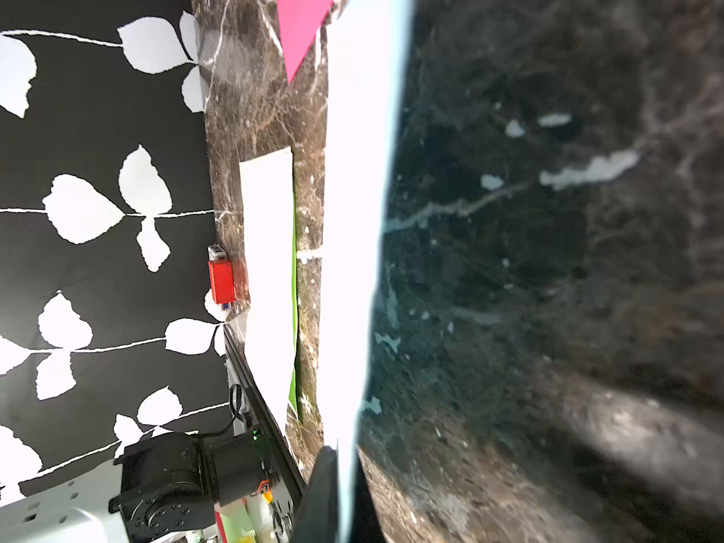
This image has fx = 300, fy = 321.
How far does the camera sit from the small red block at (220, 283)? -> roughly 43.2 cm
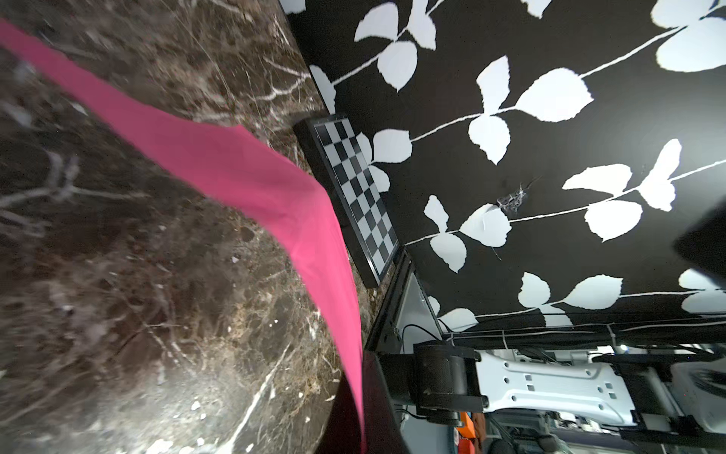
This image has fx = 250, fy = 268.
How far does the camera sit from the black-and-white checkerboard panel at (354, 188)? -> roughly 44.7 cm
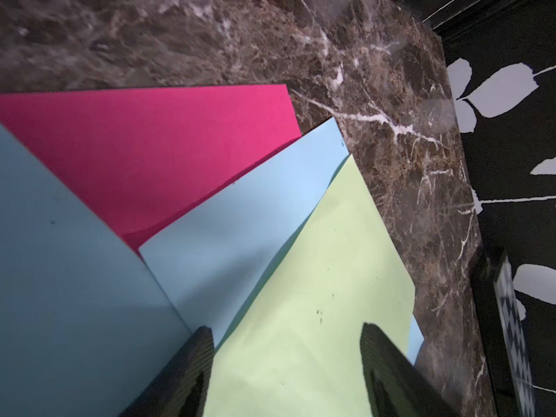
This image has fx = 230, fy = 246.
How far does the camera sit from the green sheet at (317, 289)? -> roughly 14.0 cm
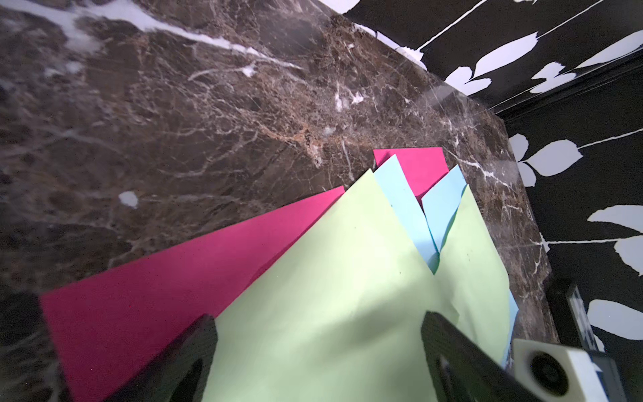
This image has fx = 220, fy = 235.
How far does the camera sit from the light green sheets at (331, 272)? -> roughly 14.0 cm
